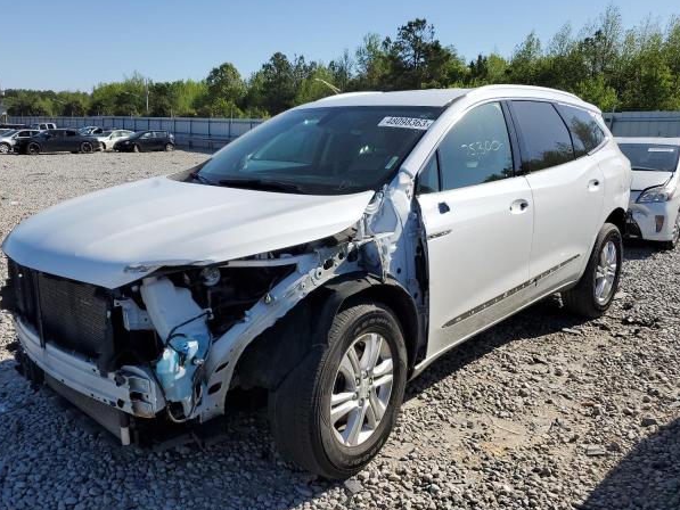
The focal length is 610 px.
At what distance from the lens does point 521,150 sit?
418cm

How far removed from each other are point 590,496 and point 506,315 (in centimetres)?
141

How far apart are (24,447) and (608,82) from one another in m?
59.1

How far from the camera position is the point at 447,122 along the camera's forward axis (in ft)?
11.8

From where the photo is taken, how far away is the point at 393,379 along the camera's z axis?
10.3 feet

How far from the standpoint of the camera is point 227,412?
277cm

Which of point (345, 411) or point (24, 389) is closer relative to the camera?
point (345, 411)

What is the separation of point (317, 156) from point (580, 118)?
2.68 meters

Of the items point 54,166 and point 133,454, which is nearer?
point 133,454

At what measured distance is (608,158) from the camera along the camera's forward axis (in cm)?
537

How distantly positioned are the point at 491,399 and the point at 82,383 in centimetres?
251

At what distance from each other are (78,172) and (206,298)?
20211 mm

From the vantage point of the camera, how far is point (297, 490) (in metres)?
2.94

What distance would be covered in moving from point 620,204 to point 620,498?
3218 millimetres

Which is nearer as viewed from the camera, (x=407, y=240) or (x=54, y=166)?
(x=407, y=240)

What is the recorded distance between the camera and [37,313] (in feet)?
9.50

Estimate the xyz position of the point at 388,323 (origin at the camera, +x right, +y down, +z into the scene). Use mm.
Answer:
(241, 340, 3011)

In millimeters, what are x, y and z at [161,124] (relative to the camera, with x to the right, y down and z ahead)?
(-16516, -12040, 56140)

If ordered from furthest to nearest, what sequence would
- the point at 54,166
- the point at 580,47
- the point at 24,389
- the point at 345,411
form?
1. the point at 580,47
2. the point at 54,166
3. the point at 24,389
4. the point at 345,411

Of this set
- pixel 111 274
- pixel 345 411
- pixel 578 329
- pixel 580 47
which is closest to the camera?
pixel 111 274

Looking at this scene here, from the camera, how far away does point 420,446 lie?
3.37 meters

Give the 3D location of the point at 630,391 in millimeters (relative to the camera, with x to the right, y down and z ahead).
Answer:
(1950, 914, 4117)

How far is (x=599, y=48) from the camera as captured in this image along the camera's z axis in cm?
5477
